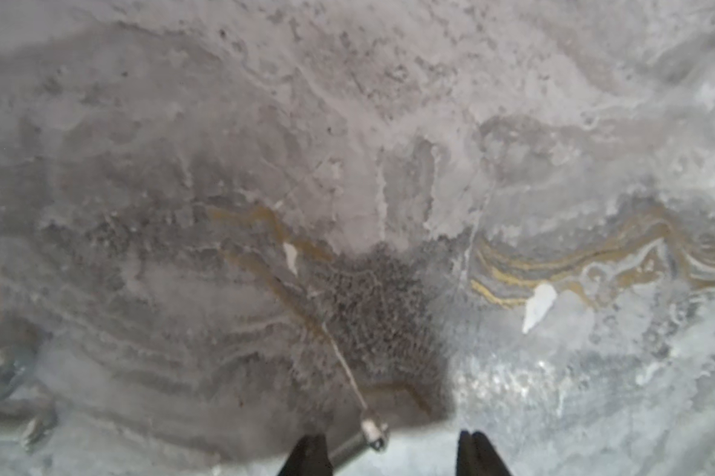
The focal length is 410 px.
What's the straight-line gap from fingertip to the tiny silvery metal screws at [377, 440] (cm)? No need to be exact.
1 cm

